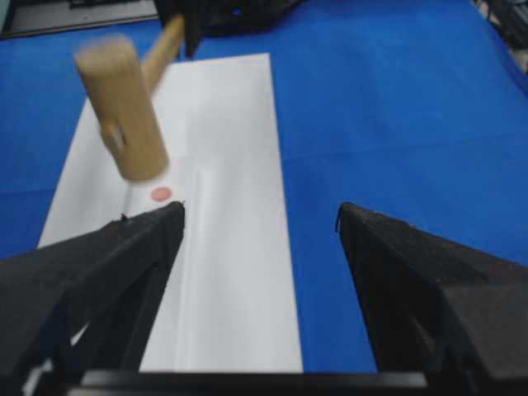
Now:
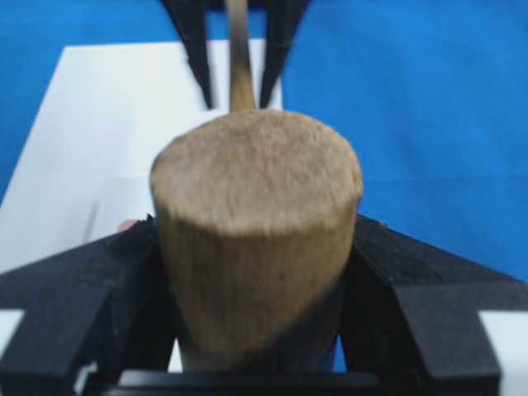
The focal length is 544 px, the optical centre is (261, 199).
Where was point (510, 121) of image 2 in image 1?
[469, 90]
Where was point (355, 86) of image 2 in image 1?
[340, 73]
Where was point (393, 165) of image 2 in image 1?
[373, 129]
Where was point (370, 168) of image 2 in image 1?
[354, 133]
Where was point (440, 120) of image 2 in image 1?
[411, 93]
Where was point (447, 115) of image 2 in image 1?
[417, 89]
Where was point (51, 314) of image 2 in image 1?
on the gripper
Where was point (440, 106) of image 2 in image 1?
[411, 84]
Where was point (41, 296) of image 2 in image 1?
on the gripper
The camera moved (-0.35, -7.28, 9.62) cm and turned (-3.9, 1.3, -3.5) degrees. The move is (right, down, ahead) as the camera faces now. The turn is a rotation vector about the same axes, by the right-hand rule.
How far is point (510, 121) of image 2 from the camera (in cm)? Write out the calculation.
In image 1: (469, 90)
Lens distortion: small
With the camera's turn undone = (469, 90) rotated by (3.9, -1.3, 3.5) degrees = (465, 65)
Disparity in y = 65 − 121 = -56 px
Pixels from centre = 65 − 199 = -134 px
Depth = (focal length × move down − pixels from centre × move ahead) / disparity = (544 × (-7.28) − (-134) × 9.62) / (-56) = (-3960.32 − (-1289.08)) / (-56) = -2671.24 / (-56) = 47.7 cm
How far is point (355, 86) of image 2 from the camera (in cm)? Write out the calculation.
In image 1: (340, 73)
Lens distortion: small
With the camera's turn undone = (340, 73) rotated by (3.9, -1.3, 3.5) degrees = (338, 39)
Disparity in y = 39 − 86 = -47 px
Pixels from centre = 39 − 199 = -160 px
Depth = (focal length × move down − pixels from centre × move ahead) / disparity = (544 × (-7.28) − (-160) × 9.62) / (-47) = (-3960.32 − (-1539.2)) / (-47) = -2421.12 / (-47) = 51.5 cm
